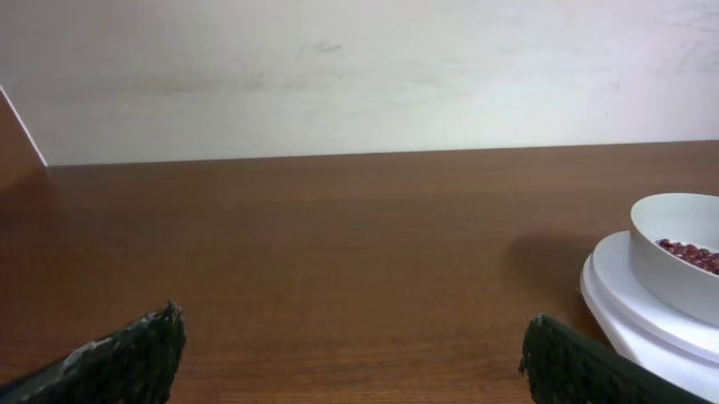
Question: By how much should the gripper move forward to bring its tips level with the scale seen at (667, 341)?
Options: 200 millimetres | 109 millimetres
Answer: 109 millimetres

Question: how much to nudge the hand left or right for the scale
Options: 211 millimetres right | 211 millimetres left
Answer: 211 millimetres right

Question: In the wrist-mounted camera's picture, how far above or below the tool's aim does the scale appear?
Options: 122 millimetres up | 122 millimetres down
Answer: 122 millimetres down

